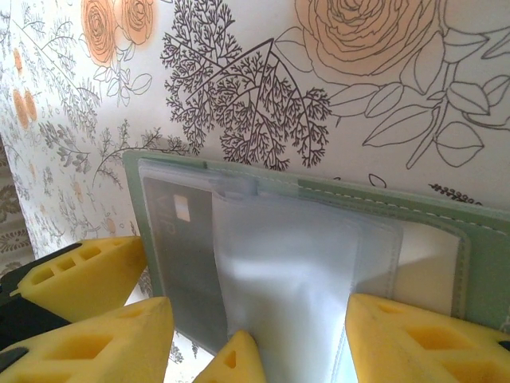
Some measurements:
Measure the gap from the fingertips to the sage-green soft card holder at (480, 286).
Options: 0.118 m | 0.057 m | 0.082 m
0.057 m
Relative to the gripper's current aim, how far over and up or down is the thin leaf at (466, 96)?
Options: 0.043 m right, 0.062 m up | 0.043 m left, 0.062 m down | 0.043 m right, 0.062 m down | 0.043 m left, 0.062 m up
0.043 m right, 0.062 m up
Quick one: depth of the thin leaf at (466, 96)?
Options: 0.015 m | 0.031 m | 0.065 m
0.065 m
